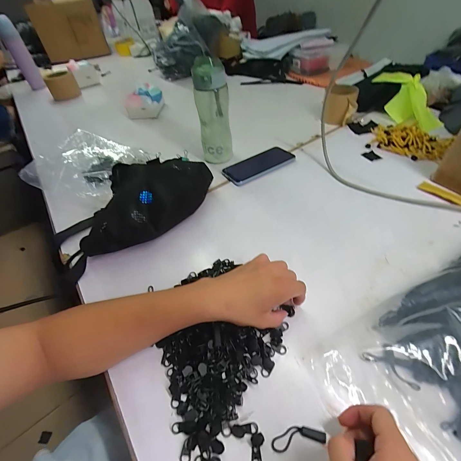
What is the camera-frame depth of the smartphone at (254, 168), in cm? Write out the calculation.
Edge pixels: (227, 179), (291, 153)
True size across the line of sight: about 15.9 cm
Size in the image = sqrt((291 - 227)^2 + (179 - 153)^2) = 69 px
Focal length: about 260 px
Depth = focal length * true size / size in the image = 260 * 15.9 / 69 = 59.9 cm
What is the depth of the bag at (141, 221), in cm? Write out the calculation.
Edge pixels: (56, 246), (205, 164)
True size across the line of sight: about 30.1 cm
Size in the image = sqrt((205 - 56)^2 + (246 - 164)^2) = 170 px
Depth = focal length * true size / size in the image = 260 * 30.1 / 170 = 46.0 cm
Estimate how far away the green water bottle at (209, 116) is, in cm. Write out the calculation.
Edge pixels: (206, 56), (219, 163)
True size across the line of sight: about 23.6 cm
Size in the image = sqrt((219 - 206)^2 + (163 - 56)^2) = 108 px
Depth = focal length * true size / size in the image = 260 * 23.6 / 108 = 56.8 cm
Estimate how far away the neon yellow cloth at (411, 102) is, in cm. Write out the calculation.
Edge pixels: (399, 71), (426, 133)
True size across the line of sight: about 18.7 cm
Size in the image = sqrt((426 - 399)^2 + (133 - 71)^2) = 68 px
Depth = focal length * true size / size in the image = 260 * 18.7 / 68 = 71.5 cm
